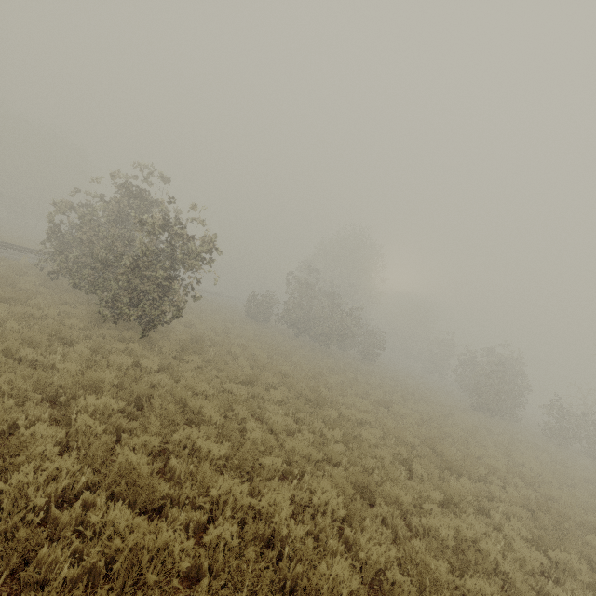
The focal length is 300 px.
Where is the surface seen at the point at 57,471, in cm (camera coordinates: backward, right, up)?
(-412, -333, -240)

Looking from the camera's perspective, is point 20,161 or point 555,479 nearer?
point 555,479

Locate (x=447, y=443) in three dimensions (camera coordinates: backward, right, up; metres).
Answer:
(-12.95, 6.50, -6.33)

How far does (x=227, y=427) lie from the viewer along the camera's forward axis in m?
6.79

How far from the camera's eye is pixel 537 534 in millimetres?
7059

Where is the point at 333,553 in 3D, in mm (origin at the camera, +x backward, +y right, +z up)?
(-4645, 559, -3984)

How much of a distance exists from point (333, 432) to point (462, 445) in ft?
27.8

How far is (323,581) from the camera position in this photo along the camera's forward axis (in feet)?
12.2

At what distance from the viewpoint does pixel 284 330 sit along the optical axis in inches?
1328

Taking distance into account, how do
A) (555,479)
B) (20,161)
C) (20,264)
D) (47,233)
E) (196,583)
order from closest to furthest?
(196,583) → (555,479) → (47,233) → (20,264) → (20,161)

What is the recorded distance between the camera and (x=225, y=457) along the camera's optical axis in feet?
19.3

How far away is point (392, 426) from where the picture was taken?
12008 mm

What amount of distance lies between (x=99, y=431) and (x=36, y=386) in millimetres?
2224

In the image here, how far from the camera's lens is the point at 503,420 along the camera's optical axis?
26.8 m

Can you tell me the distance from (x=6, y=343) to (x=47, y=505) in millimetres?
4772

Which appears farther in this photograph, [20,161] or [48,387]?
[20,161]

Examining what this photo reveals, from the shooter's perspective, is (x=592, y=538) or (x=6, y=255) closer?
(x=592, y=538)

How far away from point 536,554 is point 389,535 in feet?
10.7

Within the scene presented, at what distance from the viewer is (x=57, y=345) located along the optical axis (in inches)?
322

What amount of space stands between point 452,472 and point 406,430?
94.6 inches

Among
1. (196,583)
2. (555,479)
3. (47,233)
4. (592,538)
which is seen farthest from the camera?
(47,233)

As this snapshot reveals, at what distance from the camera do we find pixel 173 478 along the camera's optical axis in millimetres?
5184
